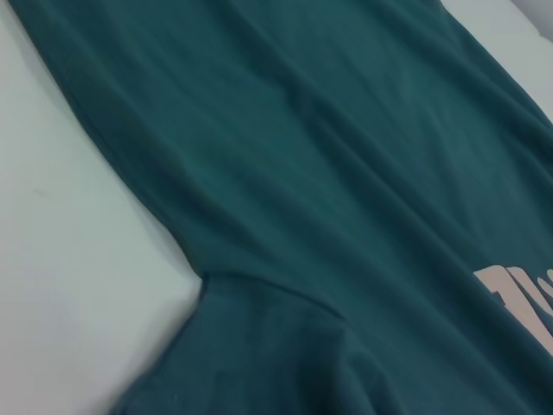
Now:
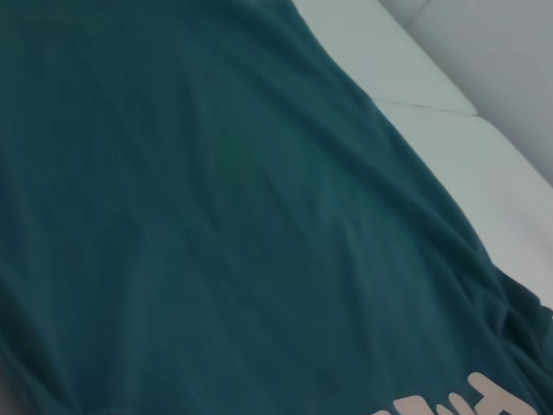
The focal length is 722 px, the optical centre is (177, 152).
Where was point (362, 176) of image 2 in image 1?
[438, 67]
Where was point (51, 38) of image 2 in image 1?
out of view
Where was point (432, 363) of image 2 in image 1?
[527, 240]
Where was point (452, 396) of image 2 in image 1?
[551, 272]
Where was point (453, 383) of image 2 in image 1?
[550, 261]
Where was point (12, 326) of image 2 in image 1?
[110, 146]
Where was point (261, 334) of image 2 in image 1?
[356, 191]
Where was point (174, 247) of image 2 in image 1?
[261, 102]
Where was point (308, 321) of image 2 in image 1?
[402, 186]
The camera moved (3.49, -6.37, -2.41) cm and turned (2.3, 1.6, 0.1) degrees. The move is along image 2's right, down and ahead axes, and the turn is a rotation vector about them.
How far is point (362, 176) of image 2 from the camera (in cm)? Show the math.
Same point in image 1: (438, 67)
Lens distortion: small
Without the rotation = (438, 67) rotated by (-2.3, -1.6, -0.1) degrees = (414, 97)
Disparity in y = 97 - 176 = -79 px
Pixels from centre = 97 - 152 = -55 px
Depth = (focal length * move down - pixels from centre * move ahead) / disparity = (722 * (-6.37) - (-55) * (-2.41)) / (-79) = (-4599.14 - 132.55) / (-79) = -4731.69 / (-79) = 59.9 cm
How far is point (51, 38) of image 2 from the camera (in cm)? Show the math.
Same point in image 1: out of view, so can't triangulate
Depth by eye: about 48.4 cm
